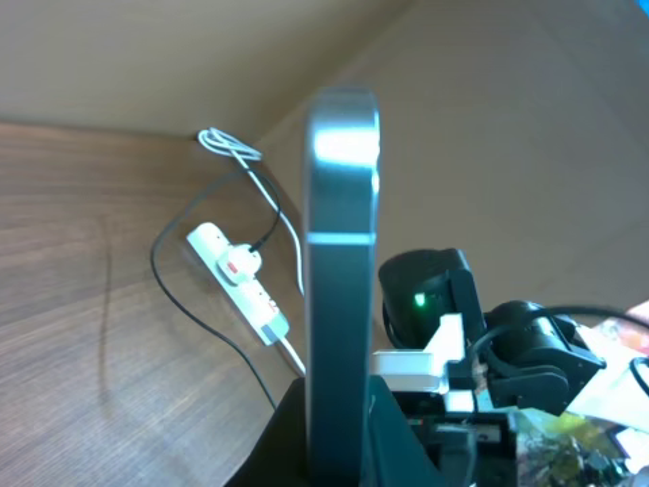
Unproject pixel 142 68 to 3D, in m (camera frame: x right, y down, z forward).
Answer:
(-0.241, -0.232, 0.586)

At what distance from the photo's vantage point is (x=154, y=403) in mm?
444

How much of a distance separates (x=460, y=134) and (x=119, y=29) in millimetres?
658

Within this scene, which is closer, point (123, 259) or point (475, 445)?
point (475, 445)

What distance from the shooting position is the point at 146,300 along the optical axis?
1.693 ft

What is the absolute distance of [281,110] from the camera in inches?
39.16

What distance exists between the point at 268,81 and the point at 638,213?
0.754 meters

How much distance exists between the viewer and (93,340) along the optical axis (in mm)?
433

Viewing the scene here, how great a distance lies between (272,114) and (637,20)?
2.376 ft

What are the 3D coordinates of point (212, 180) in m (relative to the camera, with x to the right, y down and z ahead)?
(-0.204, -0.115, 0.813)

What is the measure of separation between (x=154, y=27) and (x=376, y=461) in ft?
1.947

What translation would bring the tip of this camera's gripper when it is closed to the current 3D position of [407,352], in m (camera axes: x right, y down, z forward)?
(0.044, 0.026, 0.147)

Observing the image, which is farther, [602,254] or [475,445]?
[602,254]

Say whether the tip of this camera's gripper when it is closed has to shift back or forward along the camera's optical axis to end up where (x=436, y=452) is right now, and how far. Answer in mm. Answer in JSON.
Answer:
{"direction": "forward", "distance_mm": 160}

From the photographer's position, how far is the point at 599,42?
0.796 m

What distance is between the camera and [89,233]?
509 millimetres

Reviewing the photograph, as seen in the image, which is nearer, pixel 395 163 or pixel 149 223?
pixel 149 223

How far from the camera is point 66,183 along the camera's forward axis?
526mm

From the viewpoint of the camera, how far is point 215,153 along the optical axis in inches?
34.90

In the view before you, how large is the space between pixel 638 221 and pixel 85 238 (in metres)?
0.936

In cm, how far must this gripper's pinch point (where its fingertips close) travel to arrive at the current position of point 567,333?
31.2

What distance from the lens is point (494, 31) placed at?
0.855 meters

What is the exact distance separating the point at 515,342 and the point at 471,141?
0.667m

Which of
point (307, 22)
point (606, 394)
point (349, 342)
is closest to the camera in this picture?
point (349, 342)

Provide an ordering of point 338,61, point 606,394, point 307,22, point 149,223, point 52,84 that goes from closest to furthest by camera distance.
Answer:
point 606,394
point 52,84
point 149,223
point 307,22
point 338,61

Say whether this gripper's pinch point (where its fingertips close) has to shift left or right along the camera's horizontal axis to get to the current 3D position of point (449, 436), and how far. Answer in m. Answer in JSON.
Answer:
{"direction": "right", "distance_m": 0.072}

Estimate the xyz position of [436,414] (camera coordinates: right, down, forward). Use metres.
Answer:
(0.067, 0.103, 0.262)
